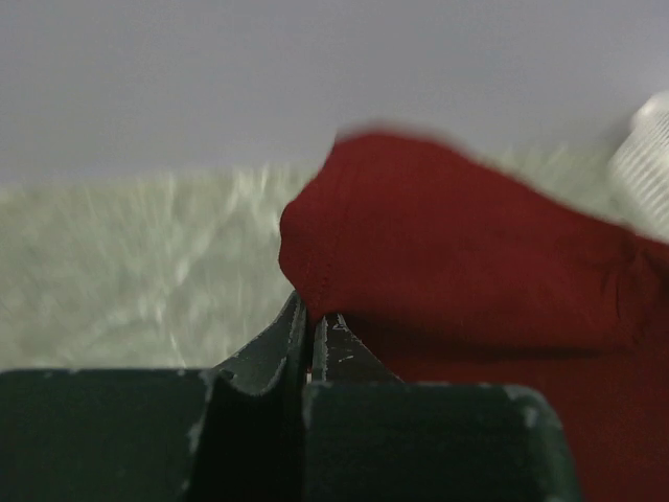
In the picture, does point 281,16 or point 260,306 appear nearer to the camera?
point 281,16

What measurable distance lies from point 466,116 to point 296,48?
0.234 m

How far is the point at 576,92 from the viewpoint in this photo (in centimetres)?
49.4

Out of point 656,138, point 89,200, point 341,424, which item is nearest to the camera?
point 341,424

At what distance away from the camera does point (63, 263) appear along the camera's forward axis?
36.9cm

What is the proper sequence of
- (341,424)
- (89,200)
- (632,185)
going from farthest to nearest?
(632,185) > (89,200) > (341,424)

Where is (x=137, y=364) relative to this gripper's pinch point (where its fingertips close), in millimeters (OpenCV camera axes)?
(-159, 76, 193)

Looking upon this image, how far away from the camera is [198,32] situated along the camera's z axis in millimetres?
320

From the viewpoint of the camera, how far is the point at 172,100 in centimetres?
37.0

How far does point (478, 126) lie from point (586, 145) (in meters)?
0.198

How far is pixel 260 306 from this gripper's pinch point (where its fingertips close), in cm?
24.6

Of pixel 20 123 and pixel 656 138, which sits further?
pixel 656 138

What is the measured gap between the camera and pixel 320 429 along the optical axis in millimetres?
31

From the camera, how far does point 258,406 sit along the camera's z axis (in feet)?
0.142

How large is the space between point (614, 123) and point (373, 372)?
2.178ft

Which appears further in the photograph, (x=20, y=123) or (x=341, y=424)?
(x=20, y=123)

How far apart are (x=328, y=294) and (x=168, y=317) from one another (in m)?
0.272

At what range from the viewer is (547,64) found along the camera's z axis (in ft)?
1.444

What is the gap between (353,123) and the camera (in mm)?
451

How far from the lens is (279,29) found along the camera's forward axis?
1.095 feet

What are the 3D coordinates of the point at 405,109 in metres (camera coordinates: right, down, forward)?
(0.079, -0.159, 0.450)

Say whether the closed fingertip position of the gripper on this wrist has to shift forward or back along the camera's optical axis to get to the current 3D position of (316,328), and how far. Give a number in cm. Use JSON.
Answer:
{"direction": "back", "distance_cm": 4.1}

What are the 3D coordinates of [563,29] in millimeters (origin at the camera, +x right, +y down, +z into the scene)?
(230, -223, 403)

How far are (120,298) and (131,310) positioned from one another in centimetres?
1.5

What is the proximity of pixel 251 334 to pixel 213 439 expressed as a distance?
344 millimetres

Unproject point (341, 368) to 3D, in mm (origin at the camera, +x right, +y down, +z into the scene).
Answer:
(2, 23, 81)

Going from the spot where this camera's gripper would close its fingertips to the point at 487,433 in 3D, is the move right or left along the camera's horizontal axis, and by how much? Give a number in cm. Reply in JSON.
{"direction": "right", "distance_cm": 1.8}
